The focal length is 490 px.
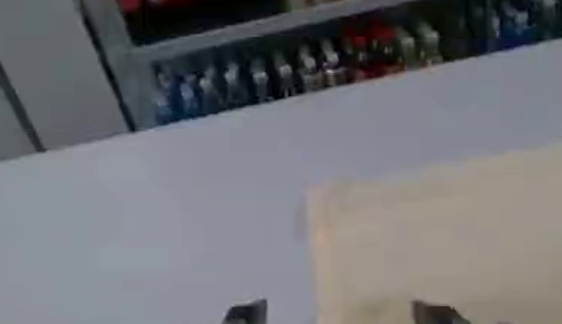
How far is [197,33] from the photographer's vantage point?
132.0 cm

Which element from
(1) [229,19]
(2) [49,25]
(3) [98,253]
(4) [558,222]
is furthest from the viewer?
(2) [49,25]

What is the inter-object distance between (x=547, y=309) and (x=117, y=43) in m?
1.269

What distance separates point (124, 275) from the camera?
16.14 inches

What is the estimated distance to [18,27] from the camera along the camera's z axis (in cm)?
189.4

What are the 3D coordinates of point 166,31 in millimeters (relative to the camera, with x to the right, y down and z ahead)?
(-303, -345, 1350)

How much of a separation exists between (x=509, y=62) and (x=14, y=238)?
600 mm

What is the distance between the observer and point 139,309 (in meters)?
0.368

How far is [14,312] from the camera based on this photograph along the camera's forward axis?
0.399m

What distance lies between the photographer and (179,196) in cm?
50.3

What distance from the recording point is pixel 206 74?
4.826 ft

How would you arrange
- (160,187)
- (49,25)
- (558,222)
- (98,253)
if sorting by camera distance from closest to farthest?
(558,222) < (98,253) < (160,187) < (49,25)

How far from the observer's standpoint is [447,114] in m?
0.523

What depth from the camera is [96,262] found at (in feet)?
1.422

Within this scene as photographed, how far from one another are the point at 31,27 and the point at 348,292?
1.927 meters

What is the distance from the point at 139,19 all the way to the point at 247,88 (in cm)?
33.8

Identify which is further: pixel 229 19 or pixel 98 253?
pixel 229 19

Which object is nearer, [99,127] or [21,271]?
[21,271]

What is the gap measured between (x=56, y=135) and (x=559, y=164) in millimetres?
2060

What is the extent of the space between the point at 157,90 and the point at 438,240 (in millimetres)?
1294

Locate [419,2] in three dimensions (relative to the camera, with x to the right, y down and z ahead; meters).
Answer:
(0.430, -0.492, 1.516)

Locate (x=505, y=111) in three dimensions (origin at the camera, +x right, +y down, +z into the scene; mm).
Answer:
(236, -53, 502)

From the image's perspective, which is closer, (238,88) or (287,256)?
(287,256)
